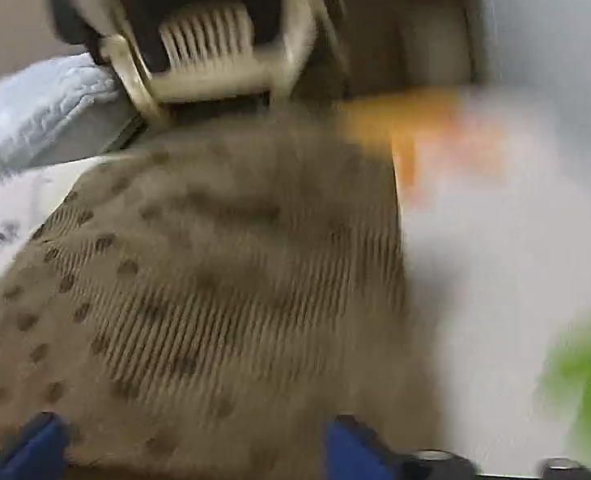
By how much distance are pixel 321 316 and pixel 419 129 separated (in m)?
0.256

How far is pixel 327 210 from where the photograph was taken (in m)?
0.277

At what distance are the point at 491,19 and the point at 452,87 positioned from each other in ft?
1.474

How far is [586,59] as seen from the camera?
901 millimetres

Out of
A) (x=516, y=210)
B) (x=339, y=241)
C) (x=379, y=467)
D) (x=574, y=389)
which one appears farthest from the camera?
(x=516, y=210)

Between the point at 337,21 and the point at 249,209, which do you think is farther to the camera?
the point at 337,21

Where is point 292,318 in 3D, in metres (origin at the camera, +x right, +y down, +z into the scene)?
(-0.001, 0.031, 0.241)

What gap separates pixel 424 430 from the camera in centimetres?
21.6

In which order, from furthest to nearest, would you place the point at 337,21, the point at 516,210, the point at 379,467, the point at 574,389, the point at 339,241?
the point at 337,21
the point at 516,210
the point at 339,241
the point at 574,389
the point at 379,467

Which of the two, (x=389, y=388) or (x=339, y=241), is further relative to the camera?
(x=339, y=241)

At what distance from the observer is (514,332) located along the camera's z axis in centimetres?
25.4

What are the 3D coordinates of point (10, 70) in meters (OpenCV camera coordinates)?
(-0.793, -0.502, 1.548)

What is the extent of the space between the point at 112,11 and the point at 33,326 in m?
1.149

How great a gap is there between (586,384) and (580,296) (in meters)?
0.057

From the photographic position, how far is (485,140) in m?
0.421

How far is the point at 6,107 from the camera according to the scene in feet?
3.568

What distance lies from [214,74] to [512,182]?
944 mm

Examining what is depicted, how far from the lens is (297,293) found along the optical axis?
0.249m

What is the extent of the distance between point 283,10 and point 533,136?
0.867m

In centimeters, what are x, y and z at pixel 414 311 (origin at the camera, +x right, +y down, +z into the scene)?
(5.7, 3.3, 28.2)

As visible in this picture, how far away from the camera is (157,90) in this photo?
4.055ft

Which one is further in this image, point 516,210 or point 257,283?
point 516,210

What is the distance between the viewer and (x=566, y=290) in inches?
10.60
